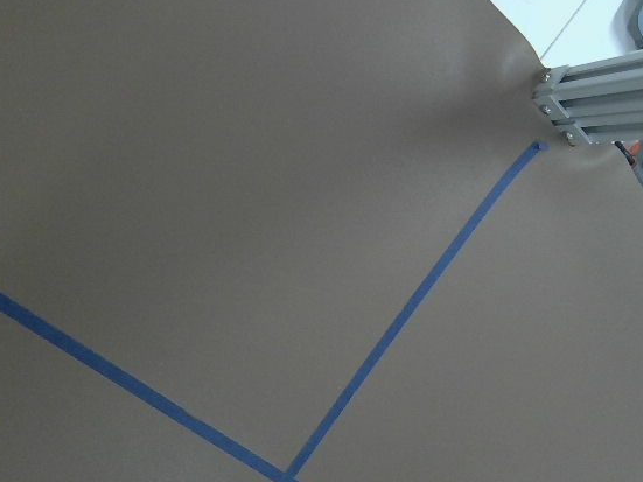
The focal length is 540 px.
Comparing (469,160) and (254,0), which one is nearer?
(254,0)

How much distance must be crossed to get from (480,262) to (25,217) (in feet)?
1.13

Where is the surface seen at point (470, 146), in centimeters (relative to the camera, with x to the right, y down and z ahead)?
(12.3, -7.8, 44.4)

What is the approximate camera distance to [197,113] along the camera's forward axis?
14.70 inches

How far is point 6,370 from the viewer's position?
0.35m

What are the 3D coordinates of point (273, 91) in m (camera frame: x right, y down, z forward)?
(-0.034, -0.107, 0.388)

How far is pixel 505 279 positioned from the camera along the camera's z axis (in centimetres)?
47.3

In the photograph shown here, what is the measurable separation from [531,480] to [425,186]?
302 mm

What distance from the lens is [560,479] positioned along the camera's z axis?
0.52m

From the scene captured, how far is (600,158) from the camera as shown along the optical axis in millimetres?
486

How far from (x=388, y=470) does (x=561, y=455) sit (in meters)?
0.18

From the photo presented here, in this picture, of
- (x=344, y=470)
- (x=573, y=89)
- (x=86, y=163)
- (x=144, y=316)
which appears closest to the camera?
(x=86, y=163)

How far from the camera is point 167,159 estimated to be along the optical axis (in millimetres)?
371

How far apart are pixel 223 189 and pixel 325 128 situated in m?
0.09

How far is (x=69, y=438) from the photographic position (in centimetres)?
37.2

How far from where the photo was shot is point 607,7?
59.3 cm

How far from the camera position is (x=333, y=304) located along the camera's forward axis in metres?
0.42

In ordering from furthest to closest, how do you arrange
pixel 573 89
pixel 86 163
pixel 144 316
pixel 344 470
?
1. pixel 344 470
2. pixel 573 89
3. pixel 144 316
4. pixel 86 163

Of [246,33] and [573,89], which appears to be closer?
[246,33]

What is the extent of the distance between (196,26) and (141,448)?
0.975 ft

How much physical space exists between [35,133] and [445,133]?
295mm

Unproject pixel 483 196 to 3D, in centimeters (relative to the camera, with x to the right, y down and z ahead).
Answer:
(13.6, -3.7, 45.4)

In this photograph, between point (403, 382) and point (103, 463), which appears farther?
point (403, 382)
